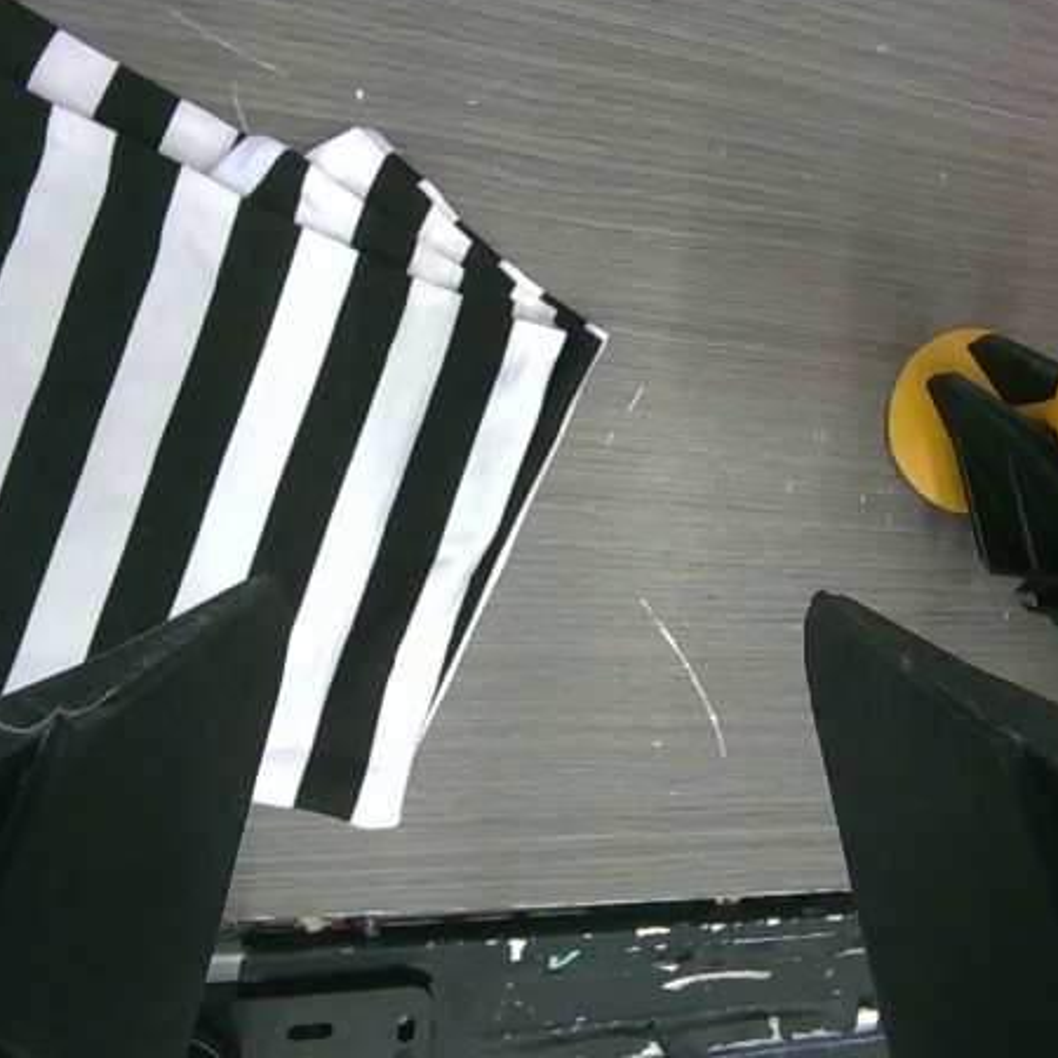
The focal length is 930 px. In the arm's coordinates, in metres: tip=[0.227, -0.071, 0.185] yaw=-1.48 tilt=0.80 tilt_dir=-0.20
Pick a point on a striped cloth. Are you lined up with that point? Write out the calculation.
Striped cloth: pixel (142, 353)
Spot straight below the gripper: (408, 487)
Gap right in the picture: about -0.080 m
Gap up in the picture: about 0.042 m
Picture right, in the arm's axes = (cos(yaw), sin(yaw)) = (cos(-1.48), sin(-1.48)) = (0.091, -0.996)
Picture up, in the arm's axes = (-sin(yaw), cos(yaw)) = (0.996, 0.091)
Move = gap right * picture right + gap up * picture up = -0.080 * (0.091, -0.996) + 0.042 * (0.996, 0.091) = (0.035, 0.084) m
Goal = tip + move = (0.227, -0.071) + (0.035, 0.084) = (0.262, 0.013) m
Length of the move = sqrt(0.035^2 + 0.084^2) = 0.091 m
Lined up (within 0.02 m)? 0.091 >= 0.02, so no
